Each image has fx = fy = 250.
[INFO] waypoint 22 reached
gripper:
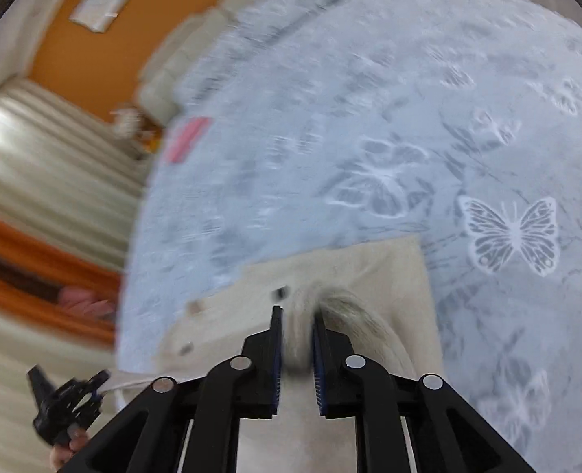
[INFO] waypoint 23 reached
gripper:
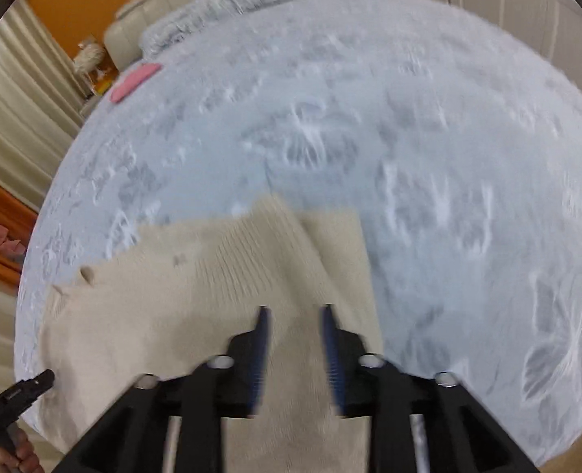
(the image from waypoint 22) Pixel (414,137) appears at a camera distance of 286mm.
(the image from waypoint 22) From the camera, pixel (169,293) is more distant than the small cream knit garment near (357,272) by 279mm.
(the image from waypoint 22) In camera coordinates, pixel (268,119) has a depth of 569mm.
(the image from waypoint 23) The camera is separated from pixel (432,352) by 149mm.
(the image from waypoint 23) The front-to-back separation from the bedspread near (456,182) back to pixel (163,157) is 153mm.
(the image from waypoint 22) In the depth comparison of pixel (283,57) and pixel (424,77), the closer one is pixel (424,77).
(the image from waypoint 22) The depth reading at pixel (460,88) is 262mm.
